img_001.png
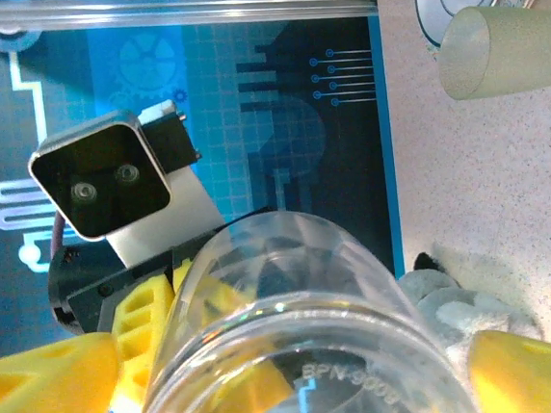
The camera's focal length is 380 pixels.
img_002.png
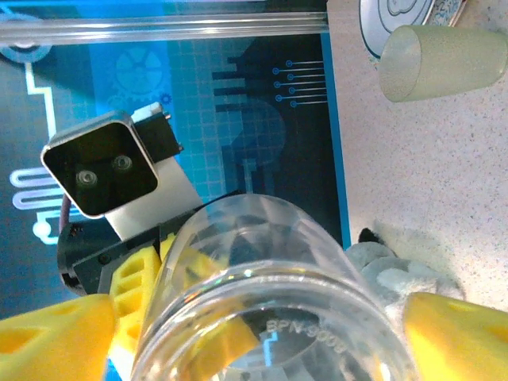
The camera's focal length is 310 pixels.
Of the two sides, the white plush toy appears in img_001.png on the right.
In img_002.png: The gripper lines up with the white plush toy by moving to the right.
